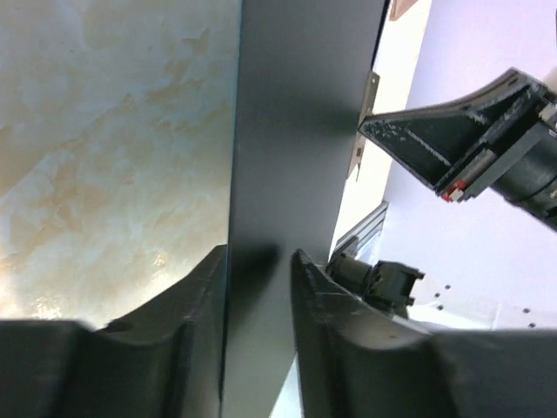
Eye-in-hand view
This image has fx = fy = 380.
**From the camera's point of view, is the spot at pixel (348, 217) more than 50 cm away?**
Yes.

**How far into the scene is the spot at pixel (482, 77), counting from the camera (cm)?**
75.5 cm.

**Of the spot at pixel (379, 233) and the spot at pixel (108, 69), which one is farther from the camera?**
The spot at pixel (379, 233).

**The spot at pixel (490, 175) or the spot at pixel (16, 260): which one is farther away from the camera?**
The spot at pixel (490, 175).

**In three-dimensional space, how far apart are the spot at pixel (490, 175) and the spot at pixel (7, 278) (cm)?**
32.3 cm.

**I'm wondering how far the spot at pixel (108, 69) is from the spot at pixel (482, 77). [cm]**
76.2 cm.

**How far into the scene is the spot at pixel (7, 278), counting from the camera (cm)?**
19.1 cm.

